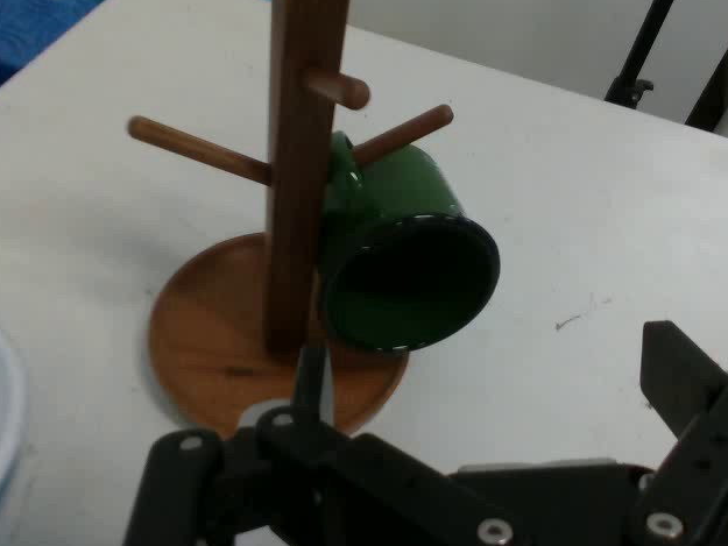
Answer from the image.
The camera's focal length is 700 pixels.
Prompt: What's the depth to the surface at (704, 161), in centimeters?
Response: About 60.7 centimeters

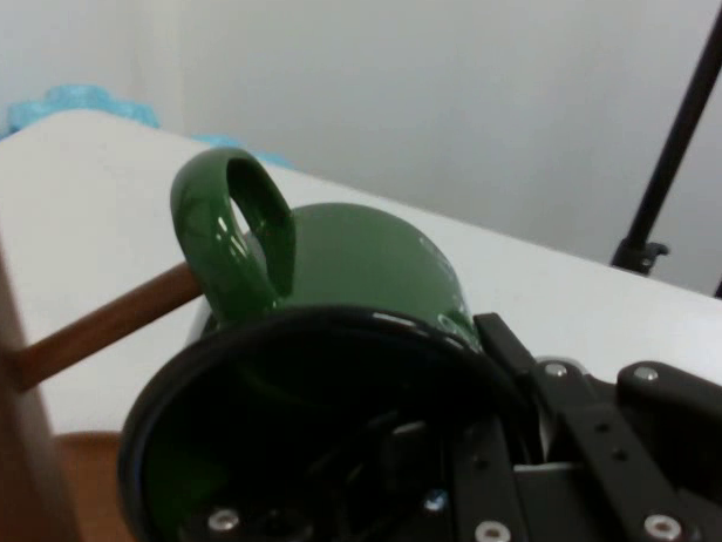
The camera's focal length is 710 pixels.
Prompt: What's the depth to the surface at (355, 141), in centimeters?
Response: About 97.4 centimeters

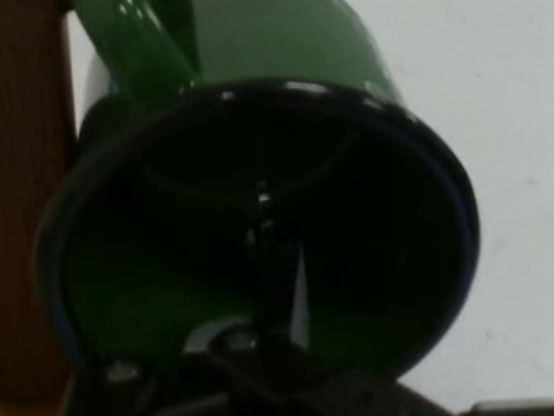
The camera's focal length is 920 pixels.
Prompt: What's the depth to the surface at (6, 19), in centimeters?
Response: About 17.5 centimeters

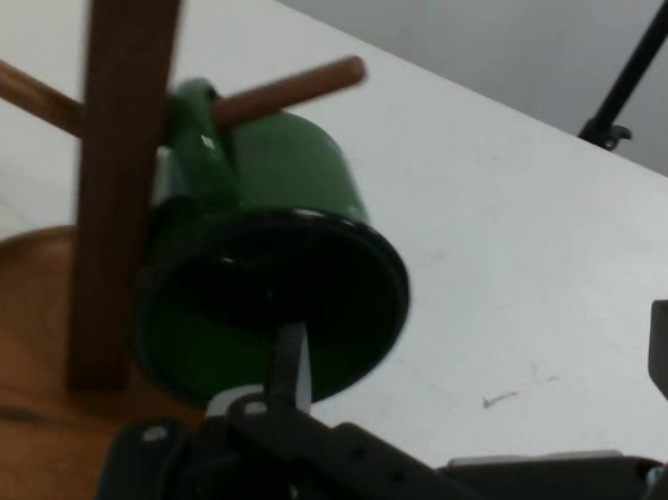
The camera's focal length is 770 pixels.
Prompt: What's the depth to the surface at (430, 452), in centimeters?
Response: About 35.3 centimeters

